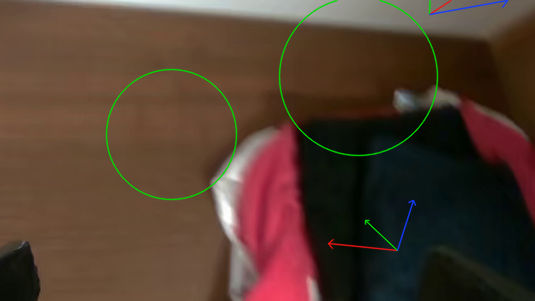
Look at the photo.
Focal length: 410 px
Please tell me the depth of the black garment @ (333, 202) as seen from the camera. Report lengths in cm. 38.2
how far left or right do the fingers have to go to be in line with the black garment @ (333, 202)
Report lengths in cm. right 9.8
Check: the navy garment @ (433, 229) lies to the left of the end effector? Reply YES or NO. NO
